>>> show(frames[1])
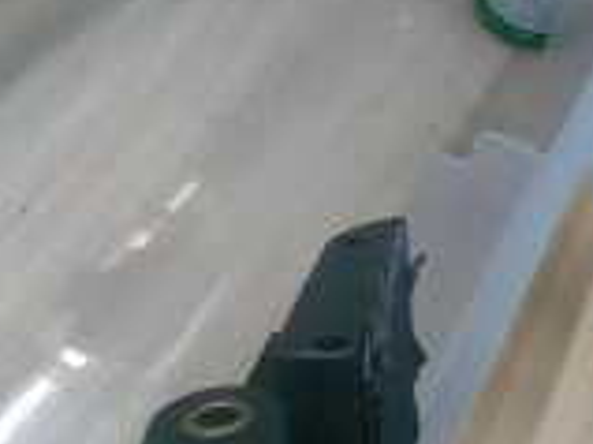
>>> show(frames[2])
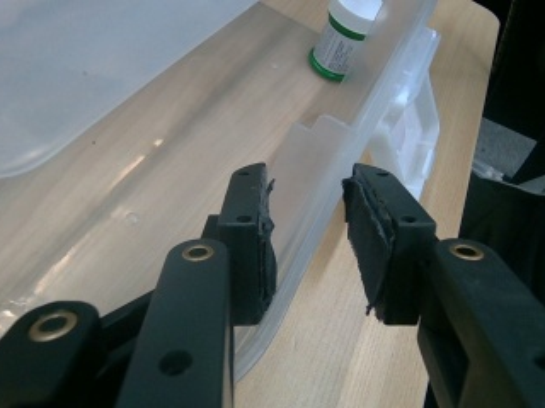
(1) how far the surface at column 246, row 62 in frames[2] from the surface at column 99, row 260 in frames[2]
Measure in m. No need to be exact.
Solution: about 0.18 m
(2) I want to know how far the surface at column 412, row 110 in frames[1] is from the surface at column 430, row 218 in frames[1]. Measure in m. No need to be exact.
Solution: about 0.15 m
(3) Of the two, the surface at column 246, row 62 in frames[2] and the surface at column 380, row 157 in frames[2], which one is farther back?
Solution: the surface at column 246, row 62 in frames[2]
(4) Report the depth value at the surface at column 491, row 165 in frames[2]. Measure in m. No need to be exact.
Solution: about 1.28 m
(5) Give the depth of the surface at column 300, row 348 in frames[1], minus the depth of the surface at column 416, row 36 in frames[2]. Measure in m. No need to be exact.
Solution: -0.08 m
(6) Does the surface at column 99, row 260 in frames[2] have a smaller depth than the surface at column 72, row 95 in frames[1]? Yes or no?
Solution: yes
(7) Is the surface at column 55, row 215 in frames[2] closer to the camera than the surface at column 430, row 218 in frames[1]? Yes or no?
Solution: no
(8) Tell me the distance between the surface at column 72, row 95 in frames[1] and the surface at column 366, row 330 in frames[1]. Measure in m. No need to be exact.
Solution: about 0.20 m
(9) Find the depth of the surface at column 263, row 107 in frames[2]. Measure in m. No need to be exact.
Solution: about 0.26 m
